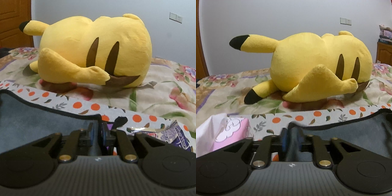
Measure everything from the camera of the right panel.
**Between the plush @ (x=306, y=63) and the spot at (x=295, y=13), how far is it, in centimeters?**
119.9 cm

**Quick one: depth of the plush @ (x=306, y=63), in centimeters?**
30.5 cm

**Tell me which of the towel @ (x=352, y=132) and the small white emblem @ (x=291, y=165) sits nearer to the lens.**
the small white emblem

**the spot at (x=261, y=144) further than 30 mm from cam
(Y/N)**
Y

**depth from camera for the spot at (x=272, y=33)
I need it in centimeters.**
118.4 cm

